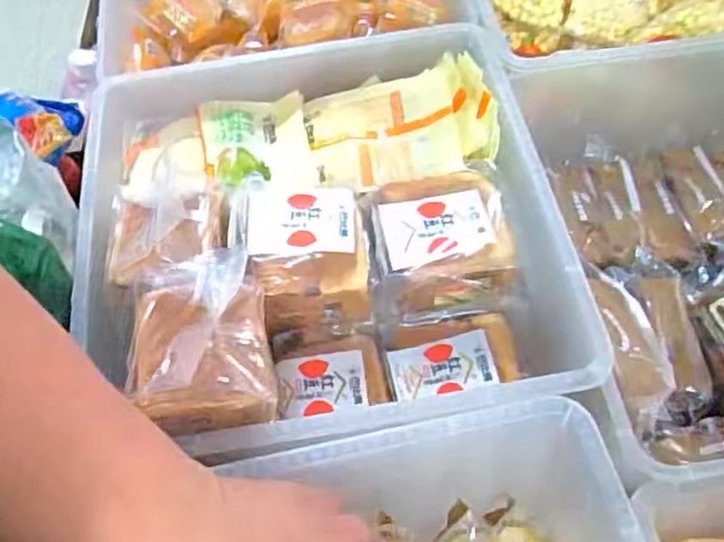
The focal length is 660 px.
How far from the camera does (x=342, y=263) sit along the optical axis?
410 mm

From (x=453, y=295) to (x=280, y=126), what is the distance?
0.190m

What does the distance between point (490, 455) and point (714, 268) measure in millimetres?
236

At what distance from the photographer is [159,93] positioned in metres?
0.511

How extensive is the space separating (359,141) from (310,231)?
0.107 m

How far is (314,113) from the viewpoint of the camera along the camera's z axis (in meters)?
0.510

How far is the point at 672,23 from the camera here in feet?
1.659

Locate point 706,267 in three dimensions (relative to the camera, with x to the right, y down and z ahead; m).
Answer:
(0.251, -0.003, 0.485)

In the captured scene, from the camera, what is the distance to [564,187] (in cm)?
53.4

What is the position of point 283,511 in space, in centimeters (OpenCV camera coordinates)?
(-3.5, 10.7, 29.5)

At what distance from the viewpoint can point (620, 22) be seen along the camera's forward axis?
55.8 centimetres

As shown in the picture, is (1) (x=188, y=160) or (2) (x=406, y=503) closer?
(2) (x=406, y=503)

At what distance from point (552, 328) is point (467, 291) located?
0.265 ft

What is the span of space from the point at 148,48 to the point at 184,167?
0.150 metres

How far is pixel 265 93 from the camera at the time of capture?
522 millimetres

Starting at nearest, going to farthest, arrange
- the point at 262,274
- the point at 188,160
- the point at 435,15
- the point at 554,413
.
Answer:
1. the point at 554,413
2. the point at 262,274
3. the point at 188,160
4. the point at 435,15

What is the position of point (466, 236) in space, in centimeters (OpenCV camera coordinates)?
(6.6, -2.2, 42.3)

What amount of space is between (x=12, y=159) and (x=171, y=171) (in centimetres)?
10.4

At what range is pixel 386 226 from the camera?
432mm

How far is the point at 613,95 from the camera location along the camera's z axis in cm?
51.4

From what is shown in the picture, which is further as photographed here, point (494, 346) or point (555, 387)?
point (494, 346)

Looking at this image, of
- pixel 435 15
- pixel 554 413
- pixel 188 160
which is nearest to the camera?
pixel 554 413

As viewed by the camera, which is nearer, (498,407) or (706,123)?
(498,407)
